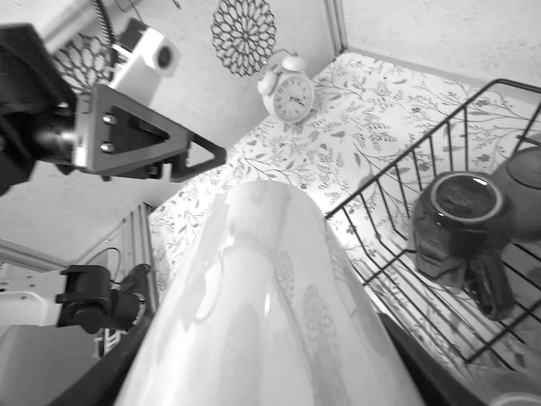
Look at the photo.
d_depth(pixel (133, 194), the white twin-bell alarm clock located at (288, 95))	167 mm.
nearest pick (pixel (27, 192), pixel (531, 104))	Pixel (531, 104).
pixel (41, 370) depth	531 mm.
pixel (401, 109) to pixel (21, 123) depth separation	253 mm.
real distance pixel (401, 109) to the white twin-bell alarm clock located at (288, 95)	231 mm.
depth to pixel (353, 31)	606 mm.
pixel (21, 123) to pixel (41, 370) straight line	632 mm.
